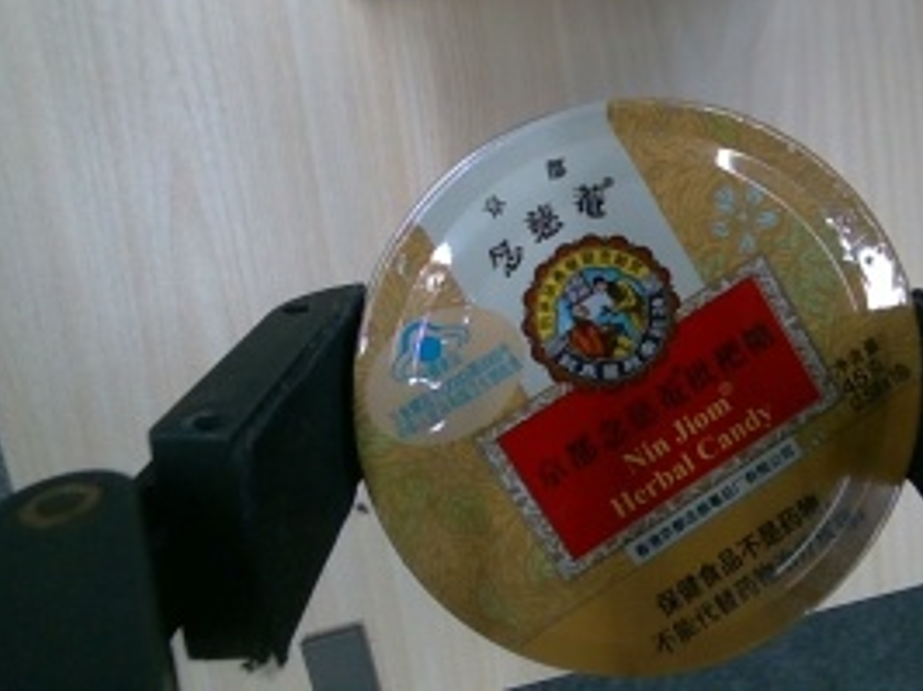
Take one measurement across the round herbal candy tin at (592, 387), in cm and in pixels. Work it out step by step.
Real size ≈ 6.3 cm
Edges: (359, 387), (917, 387)
Size in the image = 917 - 359 = 558 px
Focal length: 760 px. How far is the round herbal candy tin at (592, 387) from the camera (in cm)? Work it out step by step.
Distance from the camera = focal length × real size / size in the image = 760 × 6.3 / 558 = 8.6 cm
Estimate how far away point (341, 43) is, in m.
0.228
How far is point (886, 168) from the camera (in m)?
0.273
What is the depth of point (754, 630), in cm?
8.5
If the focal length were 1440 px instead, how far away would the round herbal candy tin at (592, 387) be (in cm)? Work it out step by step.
Distance from the camera = focal length × real size / size in the image = 1440 × 6.3 / 558 = 16.3 cm
